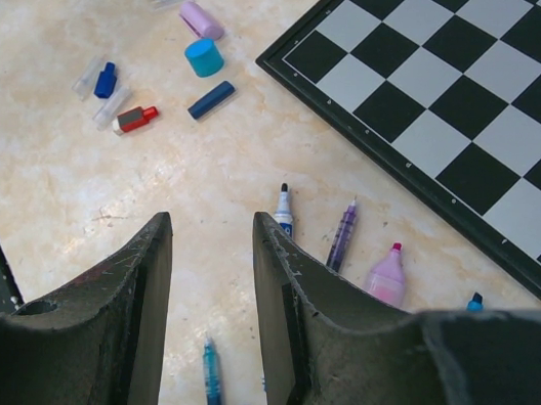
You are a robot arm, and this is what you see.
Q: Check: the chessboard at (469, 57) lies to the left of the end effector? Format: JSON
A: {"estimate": false}
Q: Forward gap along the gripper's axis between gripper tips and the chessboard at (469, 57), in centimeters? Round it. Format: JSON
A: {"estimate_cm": 17}
